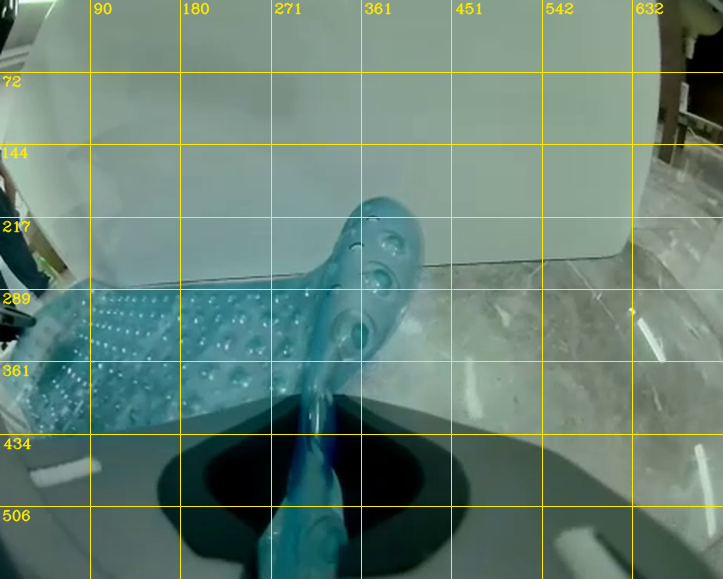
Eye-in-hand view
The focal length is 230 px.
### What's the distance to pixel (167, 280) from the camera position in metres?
0.351 metres

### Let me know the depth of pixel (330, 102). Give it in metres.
0.168 metres

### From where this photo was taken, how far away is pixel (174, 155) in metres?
0.198 metres

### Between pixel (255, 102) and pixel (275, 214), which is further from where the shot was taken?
Pixel (275, 214)

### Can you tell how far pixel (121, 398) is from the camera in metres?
0.183 metres

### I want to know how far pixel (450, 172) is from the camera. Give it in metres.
0.202 metres

